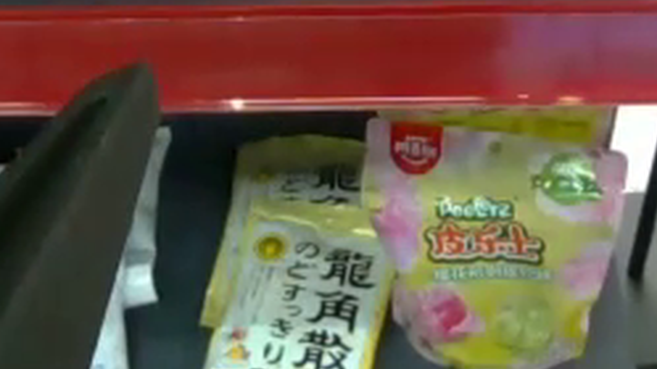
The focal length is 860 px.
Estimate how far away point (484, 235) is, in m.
0.572
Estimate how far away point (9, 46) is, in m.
0.312
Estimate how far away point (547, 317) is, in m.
0.605
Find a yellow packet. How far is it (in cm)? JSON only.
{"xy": [291, 357], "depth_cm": 64.0}
